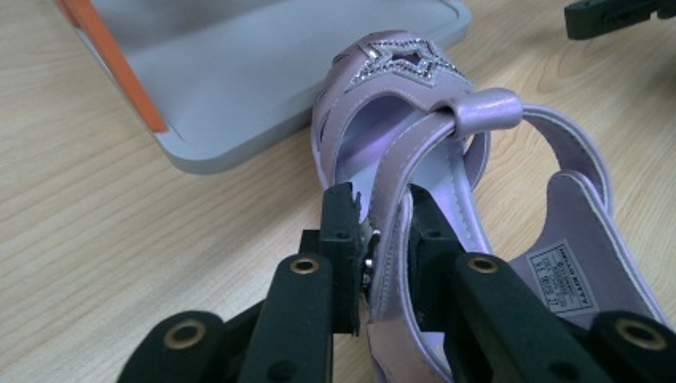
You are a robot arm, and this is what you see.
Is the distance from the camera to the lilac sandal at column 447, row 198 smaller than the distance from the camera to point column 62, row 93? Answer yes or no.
Yes
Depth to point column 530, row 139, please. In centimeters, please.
20.9cm
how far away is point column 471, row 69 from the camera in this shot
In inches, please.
9.5in
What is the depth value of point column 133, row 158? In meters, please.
0.177m
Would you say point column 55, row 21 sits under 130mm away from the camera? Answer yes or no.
No
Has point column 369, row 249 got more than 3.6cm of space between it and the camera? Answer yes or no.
Yes
